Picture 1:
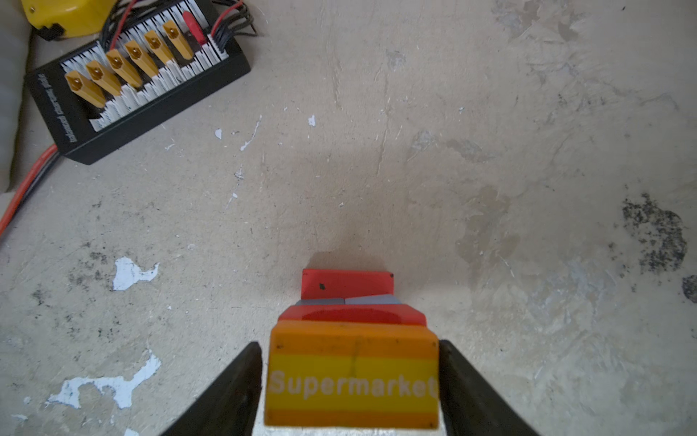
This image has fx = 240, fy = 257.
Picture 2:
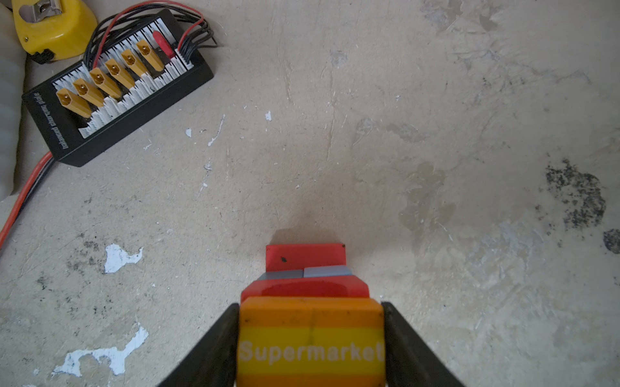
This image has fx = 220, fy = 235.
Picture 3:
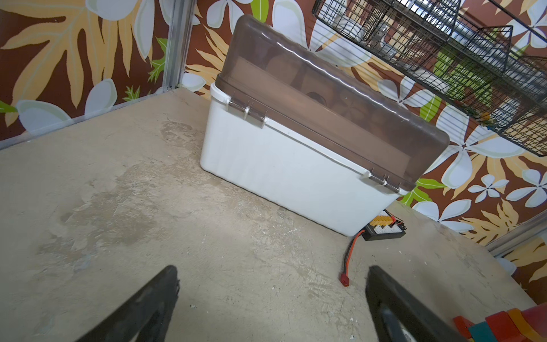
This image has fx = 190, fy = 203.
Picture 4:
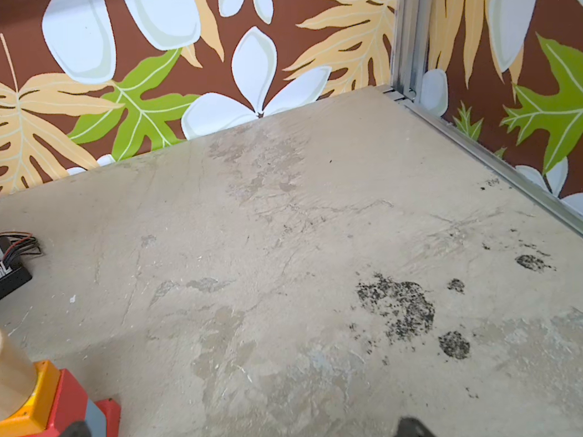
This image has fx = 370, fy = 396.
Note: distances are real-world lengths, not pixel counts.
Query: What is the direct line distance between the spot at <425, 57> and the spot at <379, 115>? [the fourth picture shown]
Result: ~14.5 cm
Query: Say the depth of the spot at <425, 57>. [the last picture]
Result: ~57.4 cm
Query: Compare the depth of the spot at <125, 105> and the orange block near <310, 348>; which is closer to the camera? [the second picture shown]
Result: the orange block near <310, 348>
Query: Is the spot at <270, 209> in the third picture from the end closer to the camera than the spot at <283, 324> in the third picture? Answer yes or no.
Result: yes
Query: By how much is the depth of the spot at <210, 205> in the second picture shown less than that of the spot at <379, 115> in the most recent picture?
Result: 31.4 cm
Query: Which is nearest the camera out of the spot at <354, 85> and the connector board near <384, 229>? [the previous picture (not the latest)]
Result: the spot at <354, 85>
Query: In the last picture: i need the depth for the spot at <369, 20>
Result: ~54.5 cm
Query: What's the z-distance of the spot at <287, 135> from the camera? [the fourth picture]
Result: ~48.6 cm
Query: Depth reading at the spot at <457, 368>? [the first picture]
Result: ~7.4 cm
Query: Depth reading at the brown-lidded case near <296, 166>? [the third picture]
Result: ~28.9 cm
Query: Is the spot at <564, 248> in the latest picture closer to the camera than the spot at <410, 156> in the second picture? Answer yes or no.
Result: no
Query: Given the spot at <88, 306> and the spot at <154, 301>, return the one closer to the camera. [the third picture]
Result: the spot at <154, 301>
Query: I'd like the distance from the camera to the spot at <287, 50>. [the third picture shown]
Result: ~22.7 cm
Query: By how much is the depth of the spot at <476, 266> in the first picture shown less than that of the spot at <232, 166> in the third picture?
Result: 13.0 cm
